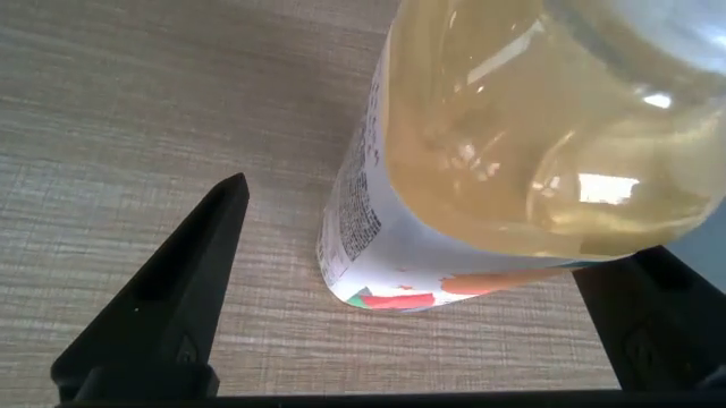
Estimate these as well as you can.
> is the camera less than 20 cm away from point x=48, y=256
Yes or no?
Yes.
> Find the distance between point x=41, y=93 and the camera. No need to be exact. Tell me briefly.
The range from the camera to point x=41, y=93 is 17 cm.
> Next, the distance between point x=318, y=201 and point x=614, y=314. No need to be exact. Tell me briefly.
Going straight from point x=318, y=201 to point x=614, y=314 covers 13 cm.
